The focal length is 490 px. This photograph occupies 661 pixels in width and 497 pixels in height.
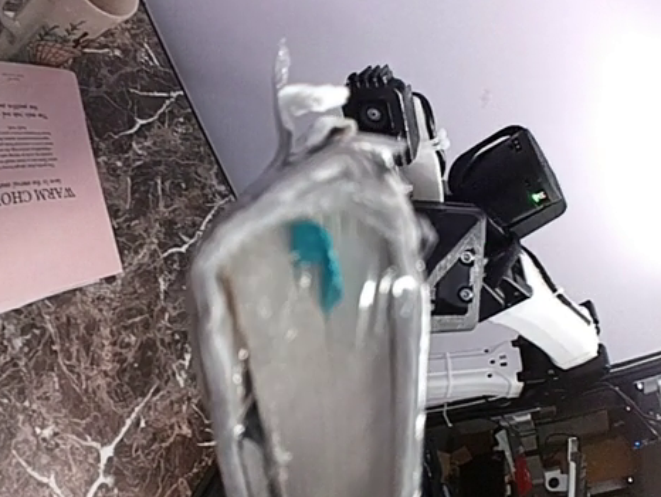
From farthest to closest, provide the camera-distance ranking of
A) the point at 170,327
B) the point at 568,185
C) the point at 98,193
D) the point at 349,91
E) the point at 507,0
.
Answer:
the point at 568,185
the point at 507,0
the point at 170,327
the point at 98,193
the point at 349,91

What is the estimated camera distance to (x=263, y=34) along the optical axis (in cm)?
69.3

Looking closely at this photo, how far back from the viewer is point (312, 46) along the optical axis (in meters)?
0.683

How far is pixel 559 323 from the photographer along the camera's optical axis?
450mm

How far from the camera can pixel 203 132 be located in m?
0.720

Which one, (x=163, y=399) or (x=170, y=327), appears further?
(x=170, y=327)

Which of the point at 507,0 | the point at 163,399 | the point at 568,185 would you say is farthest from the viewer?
the point at 568,185

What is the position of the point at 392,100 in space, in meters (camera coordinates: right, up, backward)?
(0.032, 0.078, -0.246)

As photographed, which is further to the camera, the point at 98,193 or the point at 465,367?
the point at 465,367

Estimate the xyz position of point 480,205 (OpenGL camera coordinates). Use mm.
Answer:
(104, 30, -329)

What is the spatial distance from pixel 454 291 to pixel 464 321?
19mm

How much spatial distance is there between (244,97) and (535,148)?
0.537 meters

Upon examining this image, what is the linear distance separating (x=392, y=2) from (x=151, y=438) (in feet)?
2.079

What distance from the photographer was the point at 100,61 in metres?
0.530

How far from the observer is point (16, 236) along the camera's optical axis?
340mm

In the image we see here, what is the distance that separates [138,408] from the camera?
0.449 m

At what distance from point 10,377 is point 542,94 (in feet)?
2.342

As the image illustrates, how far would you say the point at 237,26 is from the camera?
0.697 meters

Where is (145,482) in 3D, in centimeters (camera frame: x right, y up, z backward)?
(-18.4, -23.1, -42.2)

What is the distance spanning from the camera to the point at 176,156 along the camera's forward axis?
0.628 meters

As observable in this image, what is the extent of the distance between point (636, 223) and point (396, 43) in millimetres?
453

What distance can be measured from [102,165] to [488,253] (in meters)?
0.412

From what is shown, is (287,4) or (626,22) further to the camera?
(287,4)
